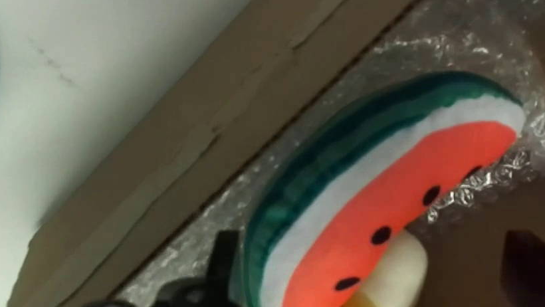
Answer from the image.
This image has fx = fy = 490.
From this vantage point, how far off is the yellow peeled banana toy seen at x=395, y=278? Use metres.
0.227
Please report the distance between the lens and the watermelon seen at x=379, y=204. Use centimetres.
16.4
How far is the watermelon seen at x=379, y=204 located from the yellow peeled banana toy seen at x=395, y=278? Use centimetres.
7.9
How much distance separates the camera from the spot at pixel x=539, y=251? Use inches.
5.4
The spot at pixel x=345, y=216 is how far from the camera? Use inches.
6.3
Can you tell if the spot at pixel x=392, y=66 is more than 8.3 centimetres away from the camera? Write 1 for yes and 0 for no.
1
